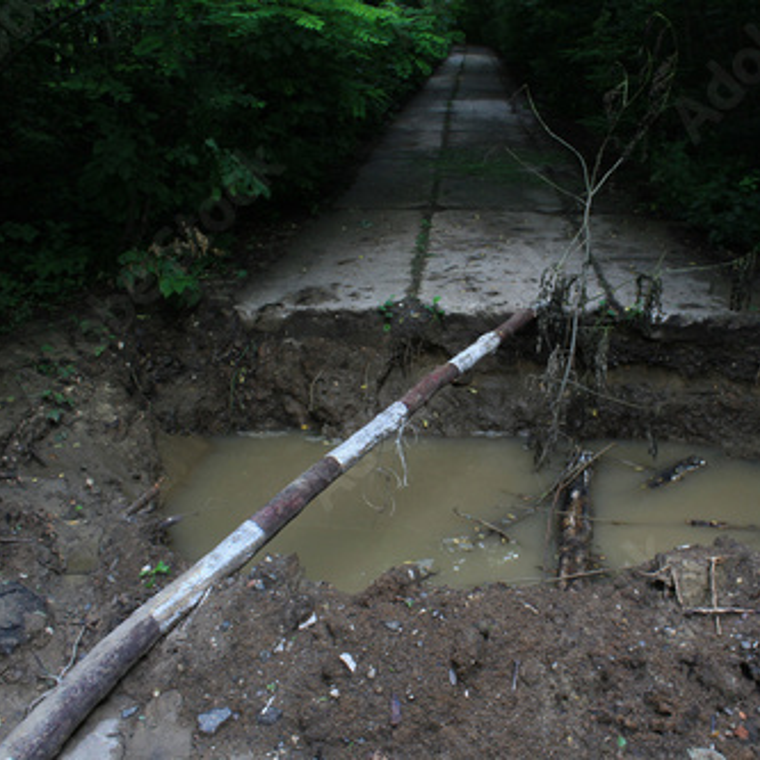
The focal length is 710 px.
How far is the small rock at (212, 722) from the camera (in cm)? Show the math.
Opposite edges: (197, 727), (232, 712)
Real size ≈ 13.6 cm
Size in the image = √((232 − 197)² + (727 − 712)²) = 38 px
Depth = focal length × real size ÷ size in the image = 710 × 13.6 ÷ 38 = 254.1 cm
